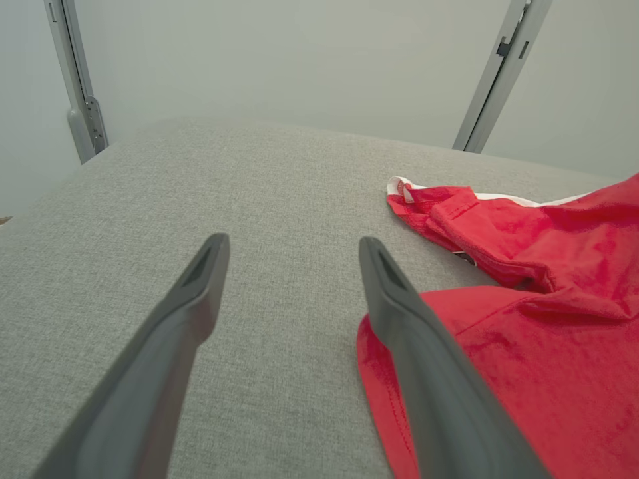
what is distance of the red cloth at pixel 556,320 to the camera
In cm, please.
roughly 21.0 cm

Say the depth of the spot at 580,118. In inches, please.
roughly 31.9 in

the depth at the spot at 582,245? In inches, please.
roughly 9.8 in

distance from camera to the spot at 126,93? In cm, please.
roughly 79.2 cm

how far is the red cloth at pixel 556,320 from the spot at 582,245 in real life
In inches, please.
roughly 3.0 in

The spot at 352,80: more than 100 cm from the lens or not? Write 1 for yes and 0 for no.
0

